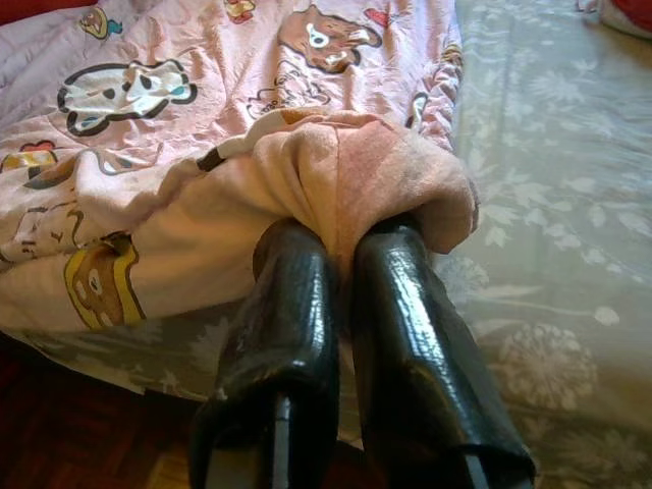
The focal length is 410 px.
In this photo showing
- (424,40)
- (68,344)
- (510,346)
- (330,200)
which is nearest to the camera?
(330,200)

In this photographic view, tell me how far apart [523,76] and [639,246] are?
1.219ft

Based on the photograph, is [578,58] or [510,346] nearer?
[510,346]

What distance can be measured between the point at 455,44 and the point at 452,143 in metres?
0.255

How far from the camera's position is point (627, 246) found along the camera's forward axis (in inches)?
18.16

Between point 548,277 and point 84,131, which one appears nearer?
point 548,277

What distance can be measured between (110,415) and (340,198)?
906 millimetres

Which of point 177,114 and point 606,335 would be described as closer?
point 606,335

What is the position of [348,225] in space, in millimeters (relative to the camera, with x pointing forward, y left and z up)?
(76, -5, 3)

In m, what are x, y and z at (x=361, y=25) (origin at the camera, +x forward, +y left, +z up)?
(0.767, -0.075, 0.408)

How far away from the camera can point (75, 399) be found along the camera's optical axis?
81.9 cm

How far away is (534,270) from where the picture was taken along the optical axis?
44.2 centimetres

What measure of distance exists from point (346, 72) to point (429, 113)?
168 mm

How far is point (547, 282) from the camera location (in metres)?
0.432

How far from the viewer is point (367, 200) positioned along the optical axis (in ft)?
0.255

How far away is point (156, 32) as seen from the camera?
0.722 meters

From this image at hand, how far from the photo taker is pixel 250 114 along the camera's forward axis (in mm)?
569

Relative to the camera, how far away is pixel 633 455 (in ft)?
1.325

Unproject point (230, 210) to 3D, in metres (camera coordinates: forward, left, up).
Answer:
(0.114, 0.025, 0.009)

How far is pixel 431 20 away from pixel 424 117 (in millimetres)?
334

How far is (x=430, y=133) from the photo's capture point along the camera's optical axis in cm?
54.0

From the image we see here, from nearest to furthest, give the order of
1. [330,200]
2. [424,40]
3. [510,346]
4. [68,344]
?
[330,200], [510,346], [68,344], [424,40]

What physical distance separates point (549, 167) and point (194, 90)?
1.710 ft
